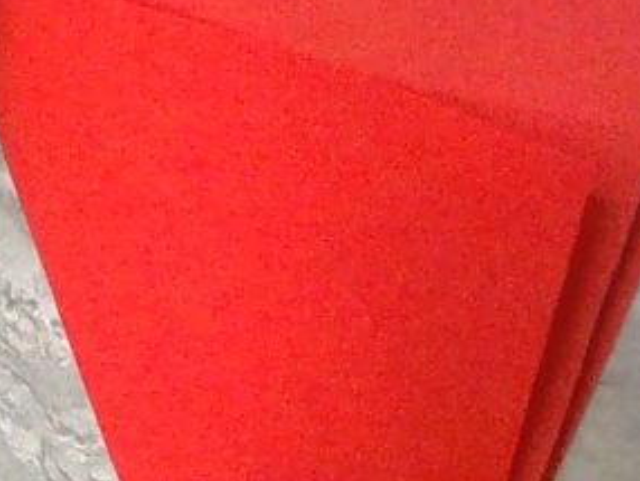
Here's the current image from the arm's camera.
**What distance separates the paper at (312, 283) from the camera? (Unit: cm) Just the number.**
8.3

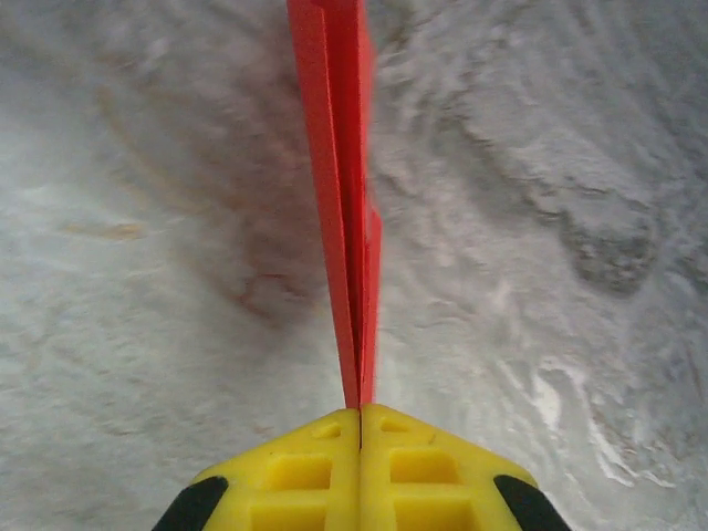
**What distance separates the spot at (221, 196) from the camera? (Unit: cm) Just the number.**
16.6

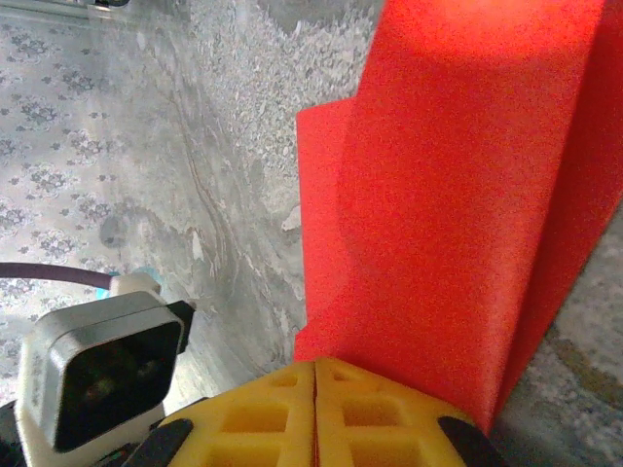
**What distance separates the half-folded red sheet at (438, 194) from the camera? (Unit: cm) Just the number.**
6.5

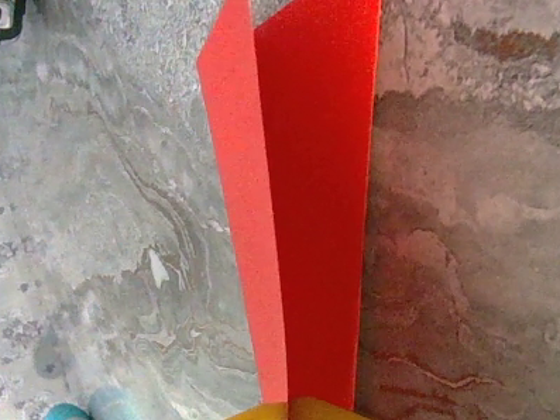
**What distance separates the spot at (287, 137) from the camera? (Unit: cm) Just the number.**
11.6

